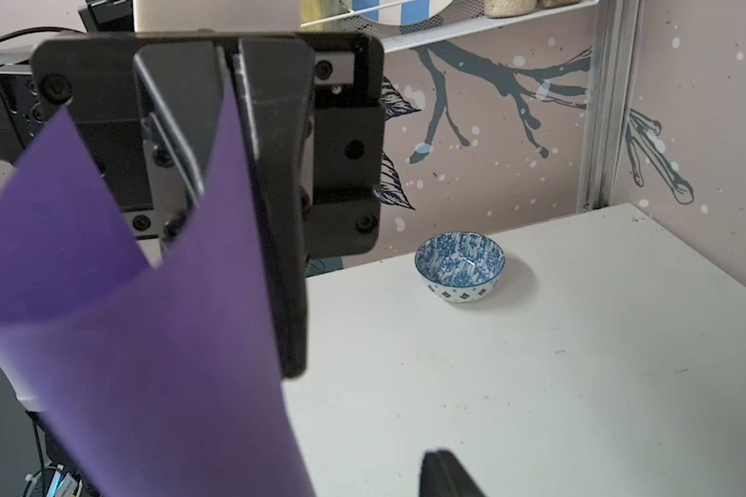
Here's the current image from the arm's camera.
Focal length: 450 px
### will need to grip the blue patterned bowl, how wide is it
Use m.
0.111

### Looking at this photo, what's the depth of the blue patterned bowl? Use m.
0.676

